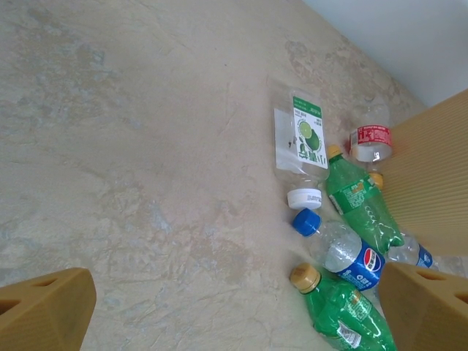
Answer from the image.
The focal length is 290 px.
Distance from the jaw tips to the green bottle seen at (345, 317) along the approach axis? Measure in inches. Round it. Tell me briefly.

About 6 inches.

By how much, and which way, is the green bottle seen at (345, 317) off to the side of the gripper? Measure in inches. Round it. Tell me briefly.

5 inches to the right, approximately.

